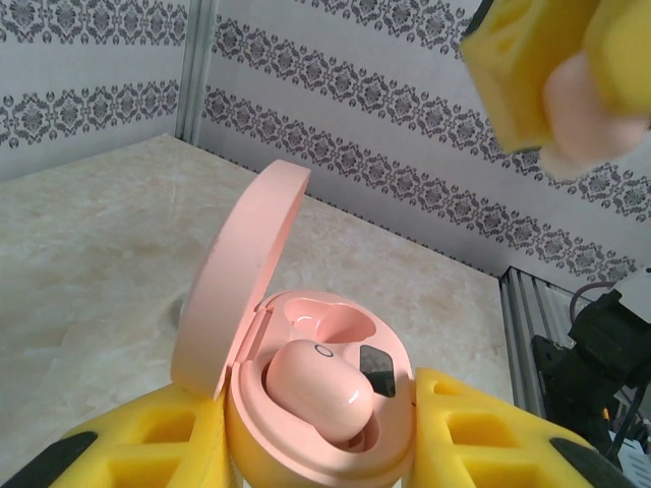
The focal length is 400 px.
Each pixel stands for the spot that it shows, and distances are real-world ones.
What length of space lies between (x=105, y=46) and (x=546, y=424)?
731 mm

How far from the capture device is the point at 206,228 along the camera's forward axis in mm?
577

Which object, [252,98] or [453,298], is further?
[252,98]

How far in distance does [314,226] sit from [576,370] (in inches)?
16.43

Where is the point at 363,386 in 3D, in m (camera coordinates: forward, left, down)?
(0.075, -0.008, 0.026)

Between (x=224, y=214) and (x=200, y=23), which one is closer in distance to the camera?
(x=224, y=214)

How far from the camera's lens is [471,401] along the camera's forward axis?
75mm

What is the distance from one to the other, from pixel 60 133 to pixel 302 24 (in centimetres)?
44.3

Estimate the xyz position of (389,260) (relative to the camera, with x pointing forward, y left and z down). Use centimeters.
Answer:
(65.5, -11.5, 2.2)

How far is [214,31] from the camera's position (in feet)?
2.521

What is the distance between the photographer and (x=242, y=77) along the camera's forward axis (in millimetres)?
792

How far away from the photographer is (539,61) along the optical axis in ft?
0.262

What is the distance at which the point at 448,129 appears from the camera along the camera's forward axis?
709 millimetres

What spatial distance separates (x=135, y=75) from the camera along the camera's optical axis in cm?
68.5

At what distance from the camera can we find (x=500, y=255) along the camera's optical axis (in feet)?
2.530

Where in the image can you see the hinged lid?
[239, 291]

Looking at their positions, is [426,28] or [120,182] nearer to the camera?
[120,182]

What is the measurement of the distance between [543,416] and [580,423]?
44mm
